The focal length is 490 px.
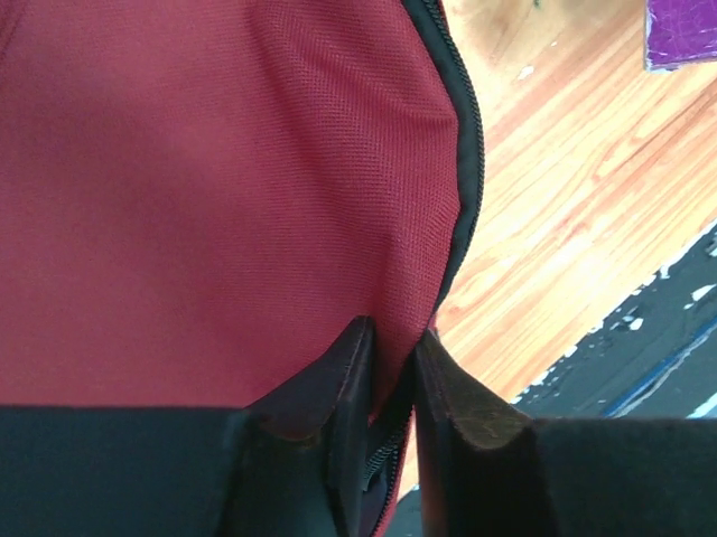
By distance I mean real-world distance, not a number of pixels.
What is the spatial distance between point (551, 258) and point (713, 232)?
9.9 centimetres

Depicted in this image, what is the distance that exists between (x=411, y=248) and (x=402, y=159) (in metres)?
0.026

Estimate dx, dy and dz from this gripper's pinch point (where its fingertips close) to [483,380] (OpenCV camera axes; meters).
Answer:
(0.058, 0.041, 0.110)

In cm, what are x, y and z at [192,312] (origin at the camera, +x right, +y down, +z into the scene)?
(-6.3, 1.7, 18.9)

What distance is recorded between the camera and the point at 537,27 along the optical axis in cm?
19.0

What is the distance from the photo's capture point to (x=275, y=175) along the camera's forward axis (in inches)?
6.48

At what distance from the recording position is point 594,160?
21.9 centimetres

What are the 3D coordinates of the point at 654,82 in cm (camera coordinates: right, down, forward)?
(13.4, -8.5, 20.9)

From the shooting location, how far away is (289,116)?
15.4 centimetres

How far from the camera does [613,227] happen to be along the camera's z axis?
0.773ft

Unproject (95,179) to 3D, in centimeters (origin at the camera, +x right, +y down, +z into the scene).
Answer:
(-8.7, -3.0, 16.7)

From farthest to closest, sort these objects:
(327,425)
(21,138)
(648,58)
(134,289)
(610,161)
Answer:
(610,161)
(134,289)
(21,138)
(648,58)
(327,425)

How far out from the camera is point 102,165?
0.541ft

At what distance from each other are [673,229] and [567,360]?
91 mm

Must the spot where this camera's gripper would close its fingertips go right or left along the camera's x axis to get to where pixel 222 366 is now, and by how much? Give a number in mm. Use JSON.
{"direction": "left", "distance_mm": 64}

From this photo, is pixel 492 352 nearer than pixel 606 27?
No

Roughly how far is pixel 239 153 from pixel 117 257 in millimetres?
59

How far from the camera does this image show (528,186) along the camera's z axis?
0.713 feet

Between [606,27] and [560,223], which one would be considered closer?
[606,27]

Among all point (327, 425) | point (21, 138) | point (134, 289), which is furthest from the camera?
point (134, 289)

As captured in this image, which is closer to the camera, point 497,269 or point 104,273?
point 104,273

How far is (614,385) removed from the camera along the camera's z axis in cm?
28.1

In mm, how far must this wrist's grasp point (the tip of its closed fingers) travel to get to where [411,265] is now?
28

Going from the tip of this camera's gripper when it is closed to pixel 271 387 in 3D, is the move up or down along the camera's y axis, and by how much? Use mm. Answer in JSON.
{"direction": "down", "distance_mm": 27}

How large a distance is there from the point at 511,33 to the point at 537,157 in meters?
0.054

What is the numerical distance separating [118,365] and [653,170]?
256 mm

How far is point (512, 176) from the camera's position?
214 millimetres
